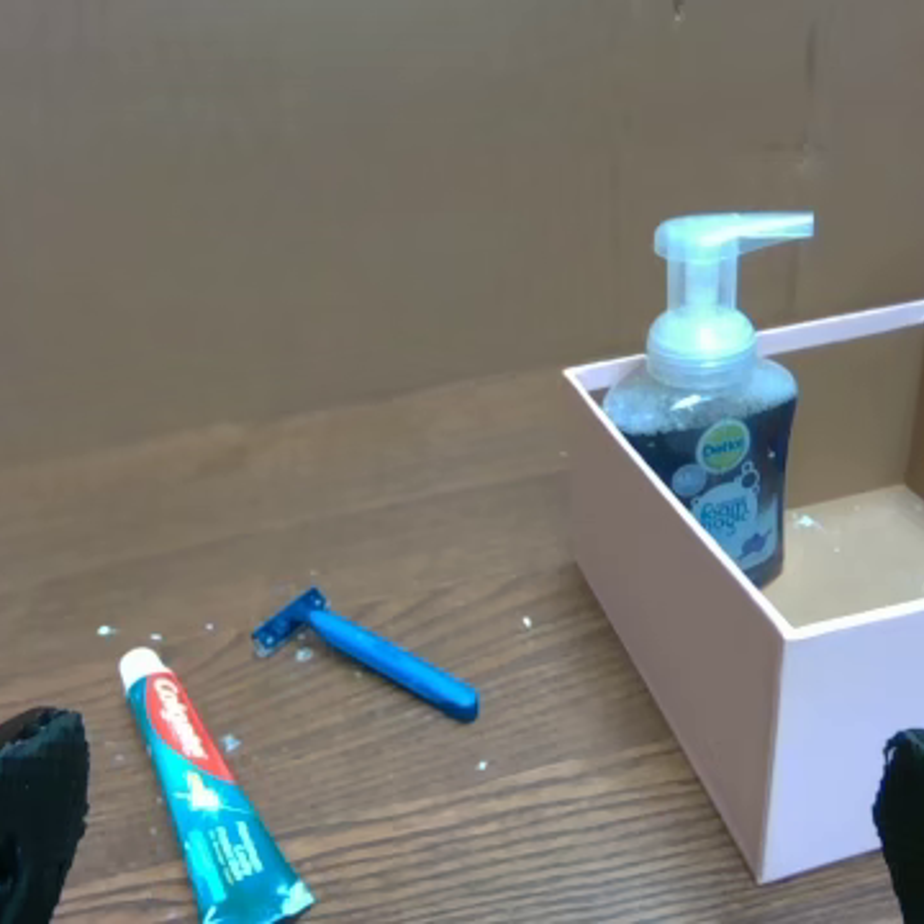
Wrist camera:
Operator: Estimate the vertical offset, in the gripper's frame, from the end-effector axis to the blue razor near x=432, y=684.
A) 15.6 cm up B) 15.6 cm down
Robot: B)
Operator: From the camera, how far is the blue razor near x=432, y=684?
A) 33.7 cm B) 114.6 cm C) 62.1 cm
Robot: A)
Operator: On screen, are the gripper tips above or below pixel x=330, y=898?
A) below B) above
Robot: B)
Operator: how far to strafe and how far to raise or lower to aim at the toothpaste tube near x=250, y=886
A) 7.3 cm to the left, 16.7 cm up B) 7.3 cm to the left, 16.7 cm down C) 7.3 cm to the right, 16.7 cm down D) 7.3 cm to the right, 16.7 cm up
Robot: B)
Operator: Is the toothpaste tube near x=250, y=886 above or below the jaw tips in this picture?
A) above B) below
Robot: B)
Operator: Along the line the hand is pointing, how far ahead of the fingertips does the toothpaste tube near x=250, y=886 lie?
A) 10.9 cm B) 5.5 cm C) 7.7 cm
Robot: A)
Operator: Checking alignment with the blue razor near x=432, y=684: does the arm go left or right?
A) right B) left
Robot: B)
